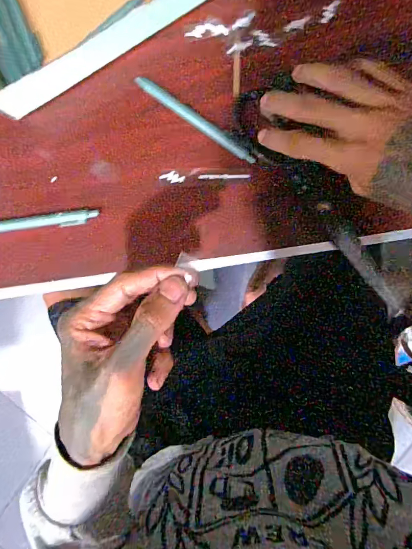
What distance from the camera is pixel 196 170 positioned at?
1.192 ft

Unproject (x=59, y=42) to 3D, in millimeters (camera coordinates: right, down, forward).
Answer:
(-149, -236, 352)

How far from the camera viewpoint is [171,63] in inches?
14.07

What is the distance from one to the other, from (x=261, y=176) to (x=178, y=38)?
0.164 meters

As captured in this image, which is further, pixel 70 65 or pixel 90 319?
pixel 70 65

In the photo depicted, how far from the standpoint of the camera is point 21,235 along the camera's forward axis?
1.233 feet

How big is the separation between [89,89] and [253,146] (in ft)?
0.591

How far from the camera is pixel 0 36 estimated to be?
1.137 feet

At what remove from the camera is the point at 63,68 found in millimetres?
339

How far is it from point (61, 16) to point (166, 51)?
114 mm

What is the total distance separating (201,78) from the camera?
1.170 feet

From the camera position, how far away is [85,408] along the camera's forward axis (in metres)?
0.223

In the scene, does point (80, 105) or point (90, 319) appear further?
point (80, 105)

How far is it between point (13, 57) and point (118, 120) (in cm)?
12.3

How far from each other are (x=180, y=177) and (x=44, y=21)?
8.36 inches

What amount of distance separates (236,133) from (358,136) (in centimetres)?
11.3

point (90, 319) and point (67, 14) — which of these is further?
point (67, 14)

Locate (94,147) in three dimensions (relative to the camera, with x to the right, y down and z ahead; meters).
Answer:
(-0.118, -0.136, 0.374)

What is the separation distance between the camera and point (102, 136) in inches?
14.53

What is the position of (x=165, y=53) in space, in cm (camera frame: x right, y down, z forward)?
(-4.2, -22.6, 35.7)

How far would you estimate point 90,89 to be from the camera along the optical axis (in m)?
0.362
